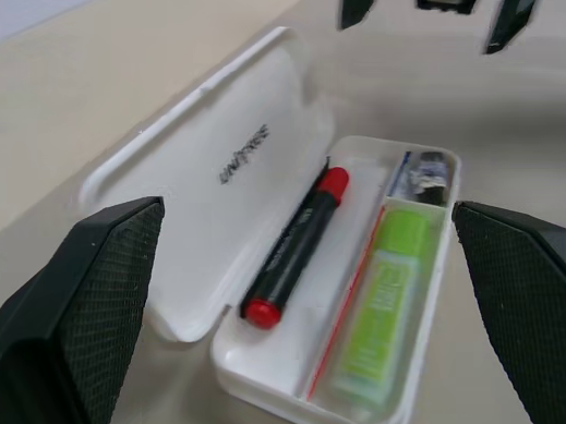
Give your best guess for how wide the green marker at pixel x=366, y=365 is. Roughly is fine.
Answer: 2 centimeters
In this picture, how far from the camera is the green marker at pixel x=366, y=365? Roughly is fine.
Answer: Roughly 18 centimeters.
